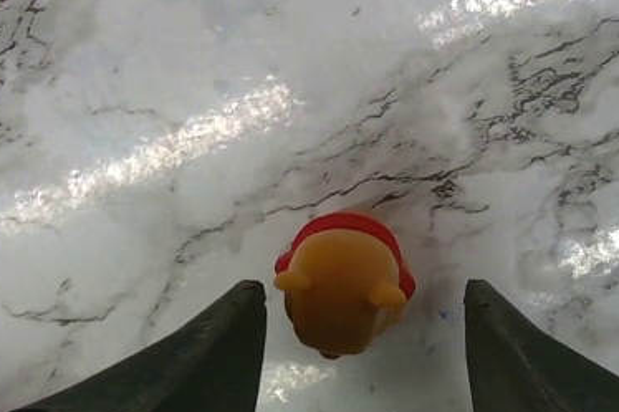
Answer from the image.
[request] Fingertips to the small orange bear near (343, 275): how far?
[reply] Around 0.9 inches.
